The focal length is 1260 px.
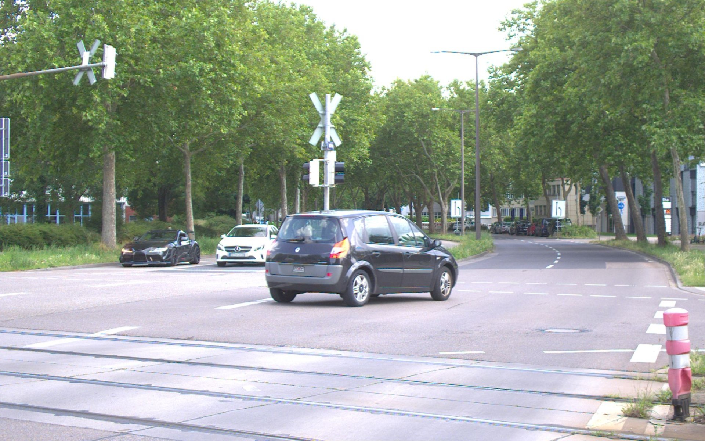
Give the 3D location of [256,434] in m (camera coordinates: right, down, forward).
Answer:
(-0.66, 1.53, 8.89)

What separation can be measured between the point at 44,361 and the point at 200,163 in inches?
2026

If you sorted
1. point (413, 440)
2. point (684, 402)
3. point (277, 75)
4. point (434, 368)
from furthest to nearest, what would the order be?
point (277, 75), point (434, 368), point (684, 402), point (413, 440)

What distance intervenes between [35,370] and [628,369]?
5908mm

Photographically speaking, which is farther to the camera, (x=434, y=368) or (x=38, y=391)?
(x=434, y=368)

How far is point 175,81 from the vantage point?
4963cm

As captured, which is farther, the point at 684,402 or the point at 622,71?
the point at 622,71

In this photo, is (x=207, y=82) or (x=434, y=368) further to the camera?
(x=207, y=82)

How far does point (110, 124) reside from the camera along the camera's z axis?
48.9 meters

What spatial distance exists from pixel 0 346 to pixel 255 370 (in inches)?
146

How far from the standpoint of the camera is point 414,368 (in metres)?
12.8

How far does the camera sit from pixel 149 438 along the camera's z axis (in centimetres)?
857

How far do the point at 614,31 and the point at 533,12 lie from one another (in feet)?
86.7

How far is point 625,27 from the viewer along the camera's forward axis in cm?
4513

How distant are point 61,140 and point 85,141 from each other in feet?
7.69

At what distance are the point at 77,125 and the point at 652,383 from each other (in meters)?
48.3

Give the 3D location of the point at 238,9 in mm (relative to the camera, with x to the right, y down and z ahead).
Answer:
(-4472, -8199, 50185)

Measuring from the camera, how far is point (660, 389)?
37.2 feet

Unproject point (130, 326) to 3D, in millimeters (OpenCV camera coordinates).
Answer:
(-2975, 1489, 17022)

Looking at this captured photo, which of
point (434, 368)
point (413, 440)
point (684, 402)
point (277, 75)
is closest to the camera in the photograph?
point (413, 440)

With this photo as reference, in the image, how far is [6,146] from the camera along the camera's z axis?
138 feet

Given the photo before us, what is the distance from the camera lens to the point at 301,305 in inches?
823

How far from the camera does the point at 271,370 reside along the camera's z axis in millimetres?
12500
